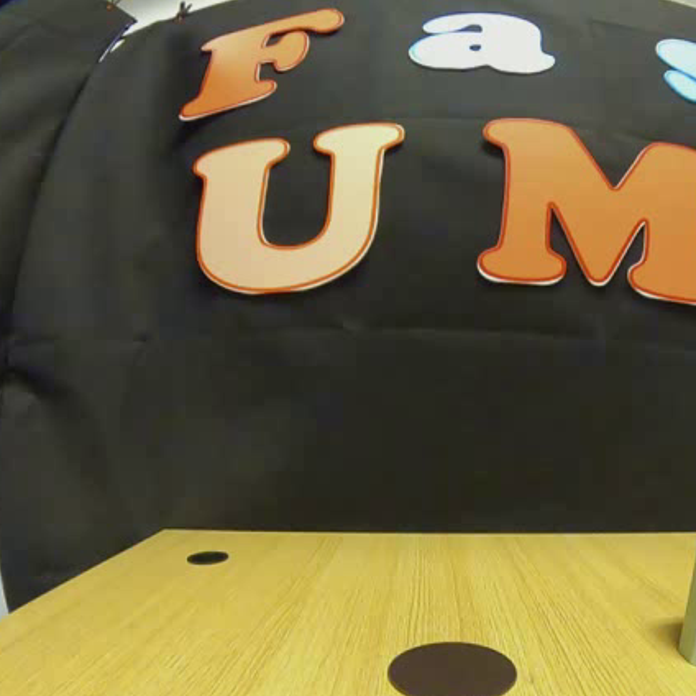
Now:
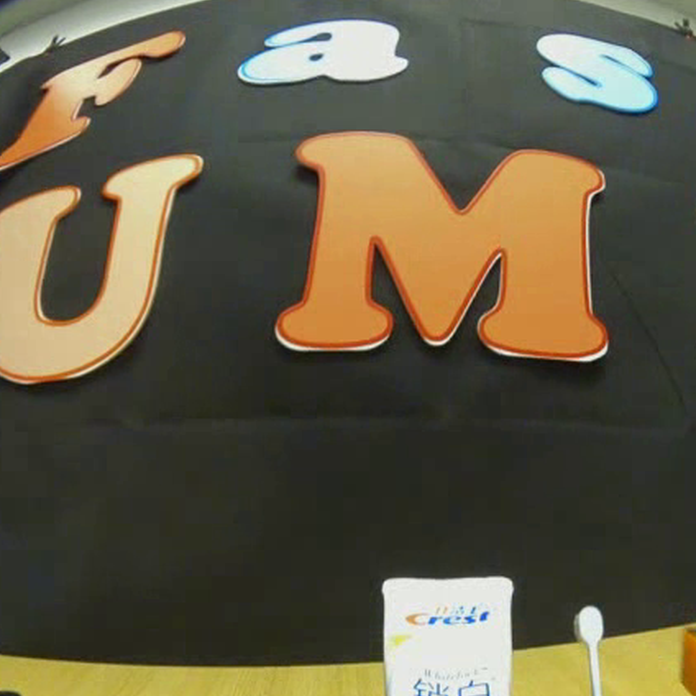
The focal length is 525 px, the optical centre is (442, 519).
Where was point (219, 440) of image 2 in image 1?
[426, 347]
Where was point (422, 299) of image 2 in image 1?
[587, 251]
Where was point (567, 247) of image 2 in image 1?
[693, 220]
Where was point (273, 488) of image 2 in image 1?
[467, 386]
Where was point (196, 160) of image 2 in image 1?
[397, 128]
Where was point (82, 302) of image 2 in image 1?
[307, 233]
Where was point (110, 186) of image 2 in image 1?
[320, 142]
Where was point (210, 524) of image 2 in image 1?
[413, 412]
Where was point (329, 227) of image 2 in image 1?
[515, 191]
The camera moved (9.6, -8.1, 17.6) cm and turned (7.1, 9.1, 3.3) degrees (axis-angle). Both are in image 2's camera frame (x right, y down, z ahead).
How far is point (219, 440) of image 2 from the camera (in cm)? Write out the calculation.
Same point in image 1: (426, 347)
Lens distortion: too large to triangulate
Depth ≈ 53.1 cm
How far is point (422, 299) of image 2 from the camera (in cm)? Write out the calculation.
Same point in image 1: (587, 251)
Lens distortion: too large to triangulate
Depth ≈ 53.9 cm
